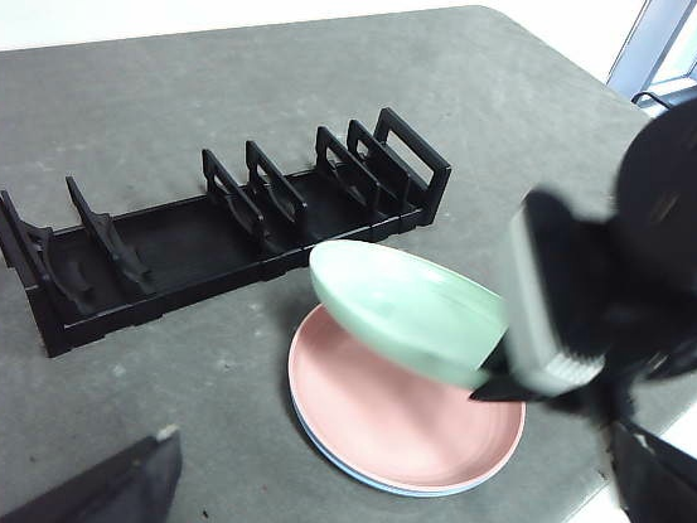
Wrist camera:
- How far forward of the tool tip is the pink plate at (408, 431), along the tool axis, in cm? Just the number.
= 29.6
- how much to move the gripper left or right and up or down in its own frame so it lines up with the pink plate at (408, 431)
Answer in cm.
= 0.8 to the right, then 19.2 down
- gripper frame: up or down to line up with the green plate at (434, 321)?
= down
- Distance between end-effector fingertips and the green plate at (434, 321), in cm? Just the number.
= 31.1
